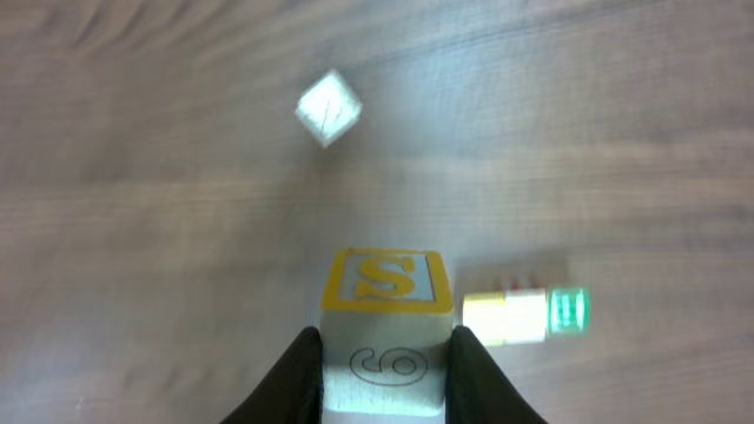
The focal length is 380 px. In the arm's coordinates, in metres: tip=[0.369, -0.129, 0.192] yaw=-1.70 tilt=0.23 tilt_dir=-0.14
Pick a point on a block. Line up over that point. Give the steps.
Block: pixel (385, 325)
Going straight down, the gripper lands at: (375, 348)
Gap right in the image ≈ 0.003 m
Gap up in the image ≈ 0.011 m
Image right, in the arm's axes = (cos(yaw), sin(yaw)) = (cos(-1.70), sin(-1.70)) = (-0.129, -0.992)
Image up, in the arm's axes = (-sin(yaw), cos(yaw)) = (0.992, -0.129)
Move = gap right × image right + gap up × image up = 0.003 × (-0.129, -0.992) + 0.011 × (0.992, -0.129) = (0.011, -0.004) m
New position = tip + move = (0.369, -0.129) + (0.011, -0.004) = (0.380, -0.133) m
Distance to move = √(0.011² + (-0.004)²) = 0.012 m
Already lined up (within 0.02 m)? 0.012 < 0.02, so yes
